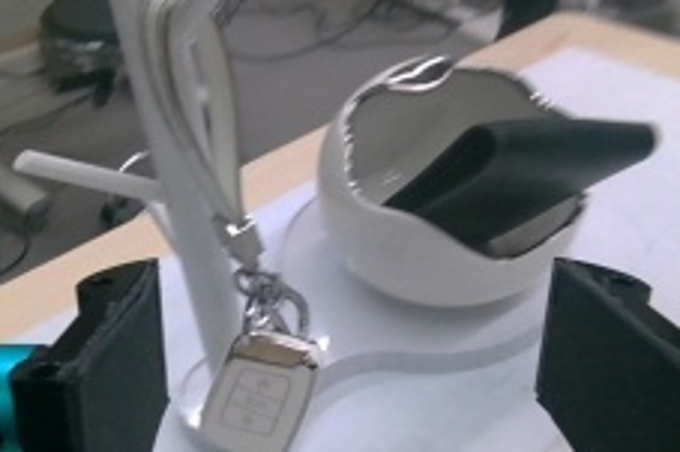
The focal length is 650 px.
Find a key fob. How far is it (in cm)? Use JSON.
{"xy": [259, 405], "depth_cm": 26.9}
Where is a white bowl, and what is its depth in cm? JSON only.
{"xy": [438, 261], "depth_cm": 29.0}
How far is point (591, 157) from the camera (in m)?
0.265
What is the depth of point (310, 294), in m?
0.358
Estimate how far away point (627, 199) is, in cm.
42.2
